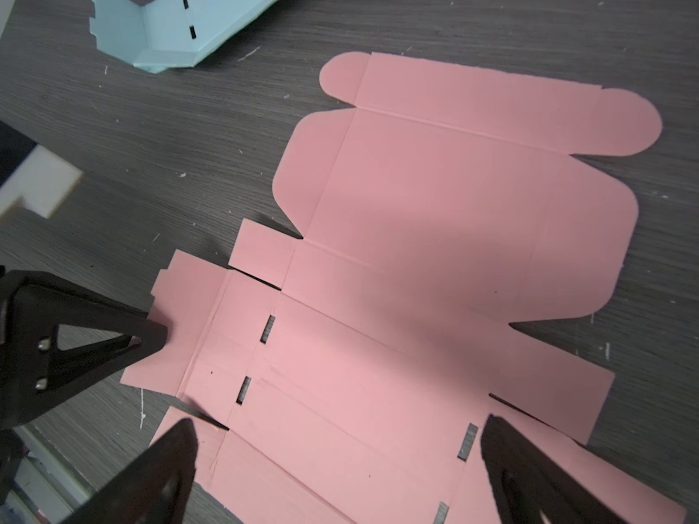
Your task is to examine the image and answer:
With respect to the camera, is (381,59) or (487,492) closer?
(487,492)

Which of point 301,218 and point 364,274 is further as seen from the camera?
point 301,218

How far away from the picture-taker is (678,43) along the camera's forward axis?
16.7 cm

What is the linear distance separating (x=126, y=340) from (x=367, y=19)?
28.5 cm

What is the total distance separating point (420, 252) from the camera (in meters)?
0.192

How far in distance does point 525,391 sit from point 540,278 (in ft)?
0.195

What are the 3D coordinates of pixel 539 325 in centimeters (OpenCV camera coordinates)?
(10.7, 3.4, 16.6)

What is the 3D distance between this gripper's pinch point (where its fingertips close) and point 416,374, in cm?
9.6

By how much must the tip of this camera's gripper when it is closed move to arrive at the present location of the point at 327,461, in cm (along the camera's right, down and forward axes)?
(-1.4, 6.8, 9.3)

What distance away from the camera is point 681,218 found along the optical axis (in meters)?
0.155

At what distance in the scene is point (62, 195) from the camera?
0.151 m

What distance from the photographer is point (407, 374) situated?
0.182m

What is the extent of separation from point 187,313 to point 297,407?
0.350 feet

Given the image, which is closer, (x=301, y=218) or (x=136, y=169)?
(x=301, y=218)

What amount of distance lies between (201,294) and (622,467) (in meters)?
0.272

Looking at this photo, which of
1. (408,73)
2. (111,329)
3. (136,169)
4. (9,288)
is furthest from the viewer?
(136,169)

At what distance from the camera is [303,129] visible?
9.18 inches

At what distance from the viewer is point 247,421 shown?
20.8cm

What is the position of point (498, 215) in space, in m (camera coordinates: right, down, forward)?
(0.091, -0.027, 0.181)

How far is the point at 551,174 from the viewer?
176 mm

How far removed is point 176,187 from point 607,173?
0.320 metres

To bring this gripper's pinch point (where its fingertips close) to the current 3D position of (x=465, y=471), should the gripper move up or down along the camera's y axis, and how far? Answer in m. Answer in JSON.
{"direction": "down", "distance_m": 0.059}

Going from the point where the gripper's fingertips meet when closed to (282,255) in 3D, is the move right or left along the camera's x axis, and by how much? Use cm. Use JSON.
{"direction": "left", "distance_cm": 4.9}

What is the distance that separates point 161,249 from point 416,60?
25.5cm

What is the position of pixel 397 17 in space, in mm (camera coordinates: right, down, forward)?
(36, -172, 223)

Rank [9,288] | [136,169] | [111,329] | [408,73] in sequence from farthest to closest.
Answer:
[136,169], [408,73], [111,329], [9,288]

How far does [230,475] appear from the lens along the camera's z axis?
0.206 m
